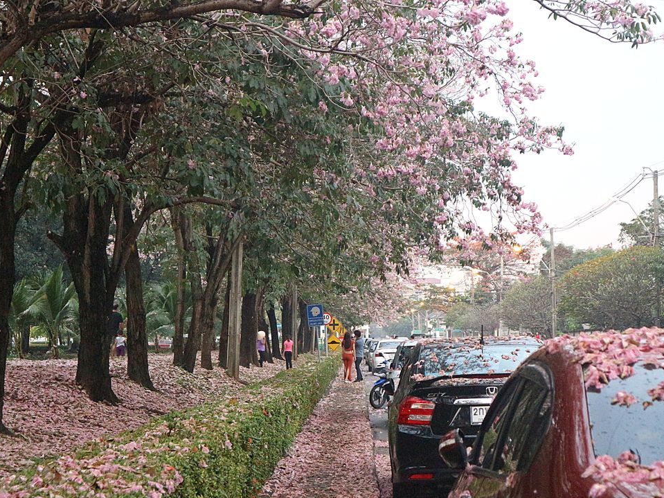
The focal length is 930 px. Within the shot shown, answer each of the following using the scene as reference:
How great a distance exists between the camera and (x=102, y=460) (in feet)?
20.4

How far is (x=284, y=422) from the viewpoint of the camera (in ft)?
42.0

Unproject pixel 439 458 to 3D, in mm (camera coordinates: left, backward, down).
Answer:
(-943, -8168, 1837)

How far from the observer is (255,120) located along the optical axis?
13.0 m

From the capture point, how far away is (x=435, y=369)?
8918mm

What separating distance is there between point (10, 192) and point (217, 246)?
1308 cm

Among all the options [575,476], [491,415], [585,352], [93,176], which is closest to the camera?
[575,476]

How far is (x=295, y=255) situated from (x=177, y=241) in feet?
13.6

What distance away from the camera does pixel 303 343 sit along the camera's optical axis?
210 ft

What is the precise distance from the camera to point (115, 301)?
166 ft

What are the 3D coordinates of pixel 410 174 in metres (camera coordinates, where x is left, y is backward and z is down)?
(-1.40, -16.70, -1.33)

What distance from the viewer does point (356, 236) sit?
18936 mm

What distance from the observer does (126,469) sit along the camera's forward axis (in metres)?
5.81

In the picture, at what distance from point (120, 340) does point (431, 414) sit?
27.7 meters

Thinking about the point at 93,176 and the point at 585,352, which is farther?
the point at 93,176

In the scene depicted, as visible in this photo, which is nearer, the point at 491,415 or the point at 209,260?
the point at 491,415

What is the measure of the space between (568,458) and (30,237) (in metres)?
40.6

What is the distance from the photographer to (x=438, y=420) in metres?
8.21

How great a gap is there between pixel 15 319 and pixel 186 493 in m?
27.4

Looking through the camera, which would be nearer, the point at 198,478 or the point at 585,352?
the point at 585,352

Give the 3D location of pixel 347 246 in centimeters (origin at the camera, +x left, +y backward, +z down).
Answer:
(-33, -1937, -4)

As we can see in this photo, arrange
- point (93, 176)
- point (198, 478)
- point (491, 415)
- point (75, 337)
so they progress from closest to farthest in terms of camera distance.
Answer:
point (491, 415)
point (198, 478)
point (93, 176)
point (75, 337)

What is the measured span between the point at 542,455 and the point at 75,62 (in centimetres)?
954
